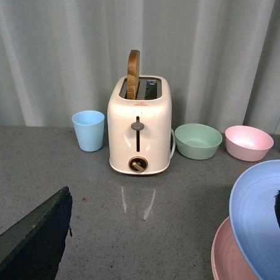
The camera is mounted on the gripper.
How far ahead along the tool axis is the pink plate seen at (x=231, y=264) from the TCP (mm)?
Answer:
150 millimeters
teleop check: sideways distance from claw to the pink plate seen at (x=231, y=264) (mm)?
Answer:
right: 112 millimeters
